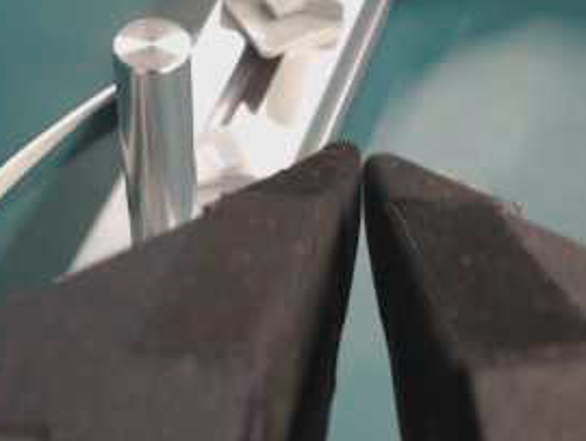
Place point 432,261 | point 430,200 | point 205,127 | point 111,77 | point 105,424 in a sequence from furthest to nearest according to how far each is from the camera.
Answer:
point 111,77 > point 205,127 > point 430,200 > point 432,261 > point 105,424

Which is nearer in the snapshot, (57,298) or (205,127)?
(57,298)

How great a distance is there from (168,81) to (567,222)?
0.378 feet

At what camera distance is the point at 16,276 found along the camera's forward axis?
0.900 feet

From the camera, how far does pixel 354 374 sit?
26.3cm

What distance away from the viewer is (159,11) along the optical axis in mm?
323

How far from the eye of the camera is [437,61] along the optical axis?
31.6 centimetres

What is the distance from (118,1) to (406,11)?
68 millimetres

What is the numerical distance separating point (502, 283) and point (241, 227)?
0.023m

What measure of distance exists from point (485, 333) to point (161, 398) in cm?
2.4

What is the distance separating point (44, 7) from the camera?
323 millimetres

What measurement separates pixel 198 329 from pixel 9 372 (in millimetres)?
15

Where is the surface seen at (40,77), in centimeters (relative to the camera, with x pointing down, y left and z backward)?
(-3.2, 5.6, -30.8)

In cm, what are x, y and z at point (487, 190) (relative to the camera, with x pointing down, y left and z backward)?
(-0.6, -4.1, -29.3)

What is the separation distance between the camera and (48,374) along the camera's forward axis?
96 mm

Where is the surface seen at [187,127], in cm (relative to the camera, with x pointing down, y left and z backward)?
(-1.5, 1.6, -21.5)

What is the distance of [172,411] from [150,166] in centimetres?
12.6

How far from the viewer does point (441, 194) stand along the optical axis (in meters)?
0.140

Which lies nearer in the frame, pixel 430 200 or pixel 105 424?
pixel 105 424

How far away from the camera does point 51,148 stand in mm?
294

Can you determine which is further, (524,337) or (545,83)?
(545,83)

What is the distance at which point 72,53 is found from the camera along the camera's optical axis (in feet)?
1.028

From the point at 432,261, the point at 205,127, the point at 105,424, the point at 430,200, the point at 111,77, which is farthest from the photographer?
the point at 111,77
